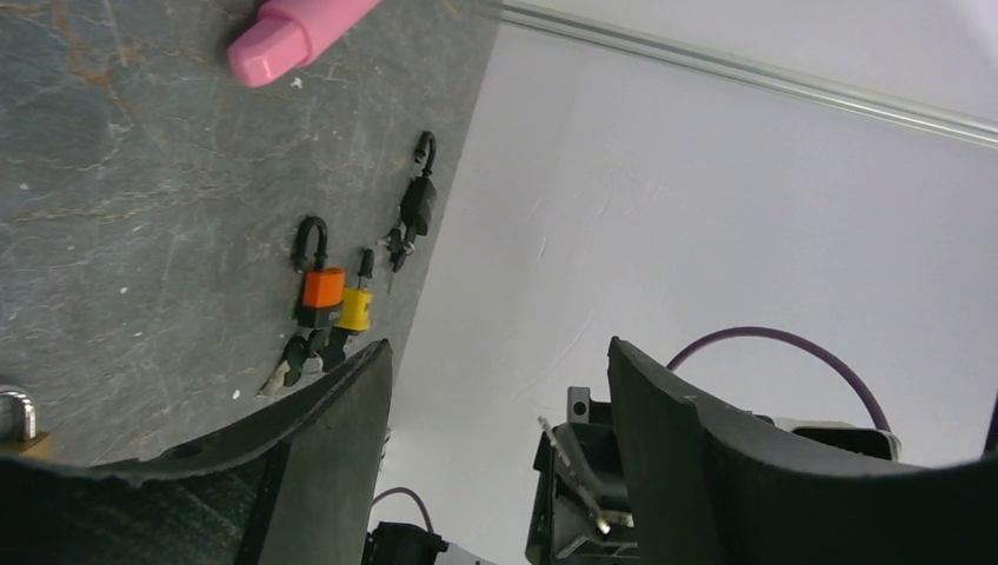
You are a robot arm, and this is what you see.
Which side should the gripper move toward to increase its distance from the brass padlock at (x=39, y=444)?
[1] right
[2] left
Answer:
1
Tell me whether the brass padlock at (x=39, y=444) needs to go down or up in the image to reach the pink marker at (x=299, y=26).
[1] down
[2] up
Answer:
2
Should the pink marker at (x=299, y=26) go left or right if it is to be horizontally centred in this photo?
[1] right
[2] left
Answer:
1
